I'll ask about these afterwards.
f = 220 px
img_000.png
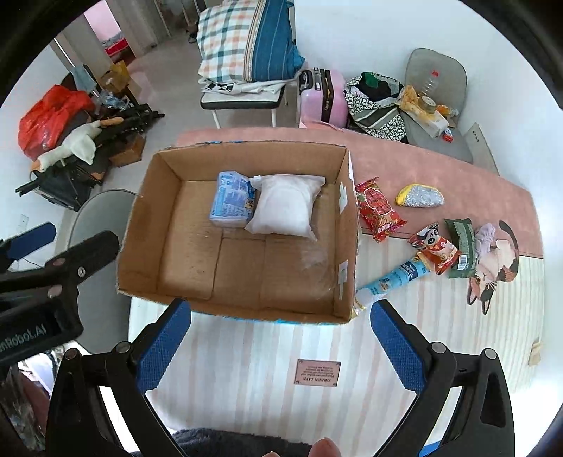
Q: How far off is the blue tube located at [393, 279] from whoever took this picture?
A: About 0.312 m.
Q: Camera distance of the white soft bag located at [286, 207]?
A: About 0.313 m.
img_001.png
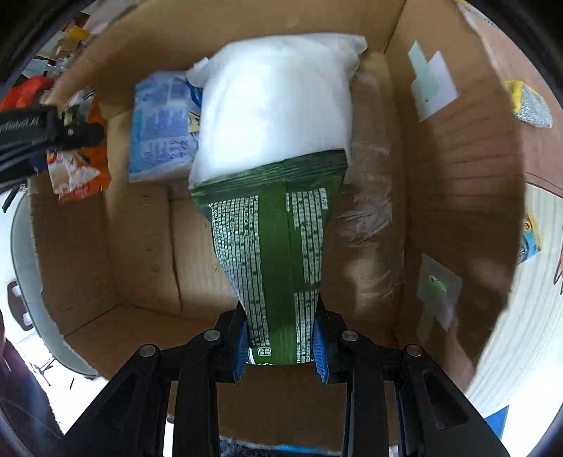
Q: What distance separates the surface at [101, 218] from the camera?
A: About 0.189 m.
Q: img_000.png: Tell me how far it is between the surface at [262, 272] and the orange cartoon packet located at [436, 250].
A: About 0.302 m.
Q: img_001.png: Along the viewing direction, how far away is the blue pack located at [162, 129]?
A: About 0.125 m.
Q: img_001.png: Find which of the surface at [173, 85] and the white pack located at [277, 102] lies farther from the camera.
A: The surface at [173, 85].
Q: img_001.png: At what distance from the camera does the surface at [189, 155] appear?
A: About 0.133 m.
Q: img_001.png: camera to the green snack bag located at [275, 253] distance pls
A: About 0.088 m.
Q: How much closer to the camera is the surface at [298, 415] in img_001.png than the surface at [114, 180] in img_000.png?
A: 1.207 m.
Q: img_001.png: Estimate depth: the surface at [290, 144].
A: About 0.090 m.
